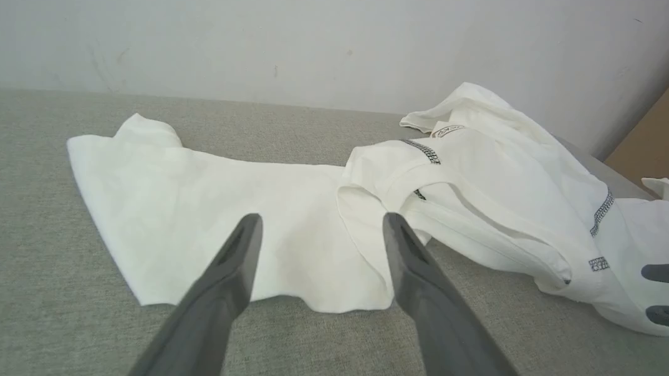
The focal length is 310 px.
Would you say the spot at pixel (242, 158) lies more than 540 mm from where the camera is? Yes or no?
No
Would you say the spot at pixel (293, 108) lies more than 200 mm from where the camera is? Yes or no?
Yes
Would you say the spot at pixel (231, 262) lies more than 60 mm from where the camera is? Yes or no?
Yes
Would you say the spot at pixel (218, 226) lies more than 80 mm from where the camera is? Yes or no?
Yes
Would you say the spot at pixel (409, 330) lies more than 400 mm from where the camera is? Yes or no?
No
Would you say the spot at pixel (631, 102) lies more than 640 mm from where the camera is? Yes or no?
Yes
